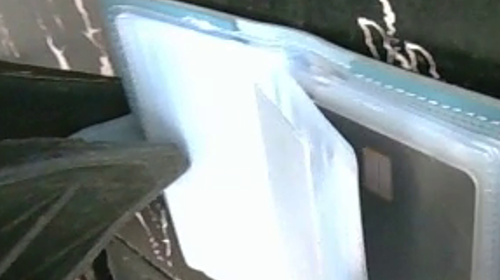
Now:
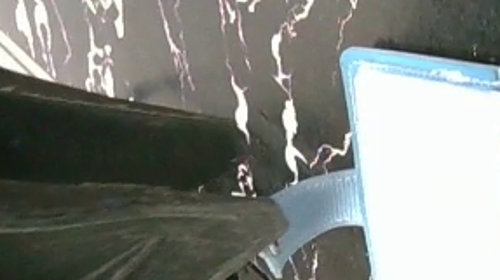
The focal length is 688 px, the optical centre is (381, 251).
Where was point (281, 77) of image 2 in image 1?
[91, 32]
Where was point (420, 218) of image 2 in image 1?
[230, 160]
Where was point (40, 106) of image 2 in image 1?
moved
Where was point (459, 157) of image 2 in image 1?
[248, 92]
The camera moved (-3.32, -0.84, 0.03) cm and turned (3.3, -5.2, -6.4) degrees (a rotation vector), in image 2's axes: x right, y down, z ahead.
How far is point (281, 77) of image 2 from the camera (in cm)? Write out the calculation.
In image 1: (91, 32)
Lens distortion: small
Without the rotation = (91, 32) rotated by (-3.3, 5.2, 6.4) degrees = (189, 55)
Disparity in x = 189 - 281 = -92 px
Pixels from centre = 189 - 381 = -192 px
Depth = (focal length * move right - pixels from centre * move ahead) / disparity = (688 * (-3.32) - (-192) * 0.03) / (-92) = (-2284.16 - (-5.76)) / (-92) = -2278.4 / (-92) = 24.8 cm
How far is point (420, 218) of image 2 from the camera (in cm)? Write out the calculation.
In image 1: (230, 160)
Lens distortion: small
Without the rotation = (230, 160) rotated by (-3.3, 5.2, 6.4) degrees = (304, 189)
Disparity in x = 304 - 420 = -116 px
Pixels from centre = 304 - 381 = -77 px
Depth = (focal length * move right - pixels from centre * move ahead) / disparity = (688 * (-3.32) - (-77) * 0.03) / (-116) = (-2284.16 - (-2.31)) / (-116) = -2281.85 / (-116) = 19.7 cm
